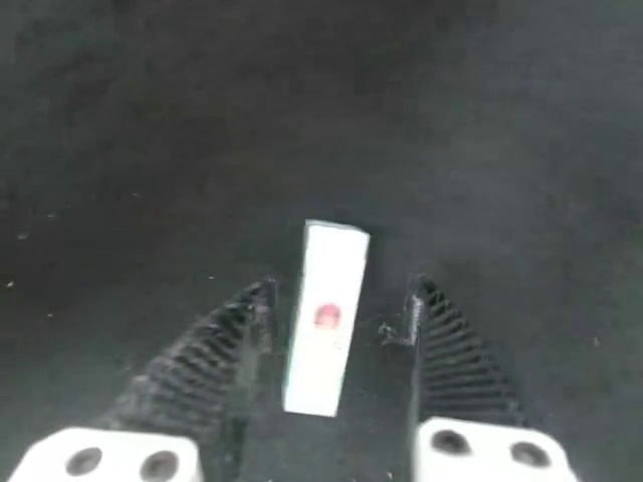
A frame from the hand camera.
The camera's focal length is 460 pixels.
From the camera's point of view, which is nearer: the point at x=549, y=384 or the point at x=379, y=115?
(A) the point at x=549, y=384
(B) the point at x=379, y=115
B
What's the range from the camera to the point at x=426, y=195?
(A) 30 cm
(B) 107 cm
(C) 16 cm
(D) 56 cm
C
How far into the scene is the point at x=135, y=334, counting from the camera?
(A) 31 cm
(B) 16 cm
B
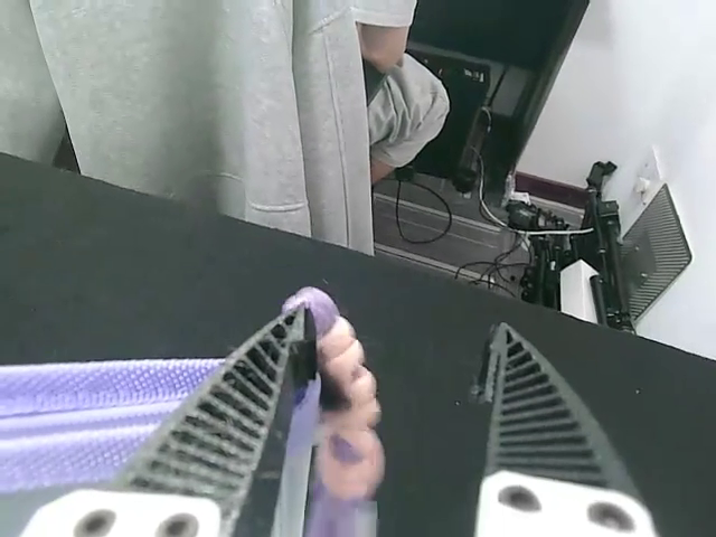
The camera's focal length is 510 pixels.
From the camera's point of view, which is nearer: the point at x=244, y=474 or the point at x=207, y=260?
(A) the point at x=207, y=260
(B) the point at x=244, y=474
B
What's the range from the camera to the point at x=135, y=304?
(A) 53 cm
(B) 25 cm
B
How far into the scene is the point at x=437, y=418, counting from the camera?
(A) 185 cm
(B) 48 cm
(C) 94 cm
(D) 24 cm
D
